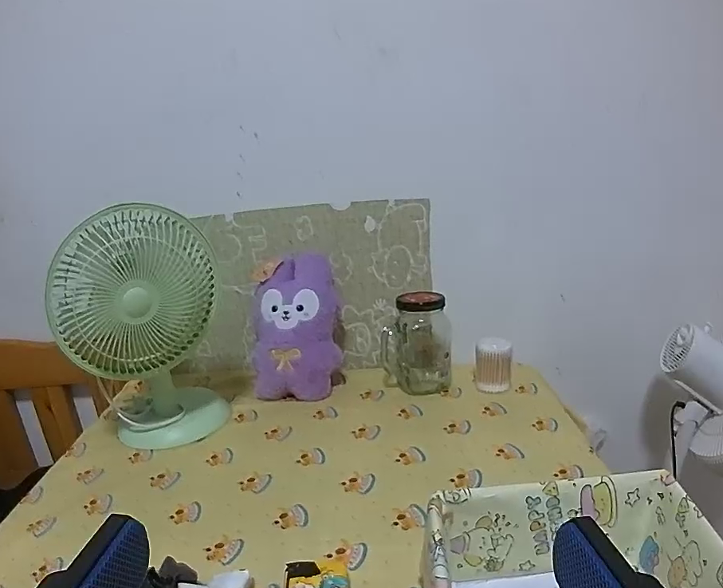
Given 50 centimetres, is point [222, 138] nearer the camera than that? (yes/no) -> no
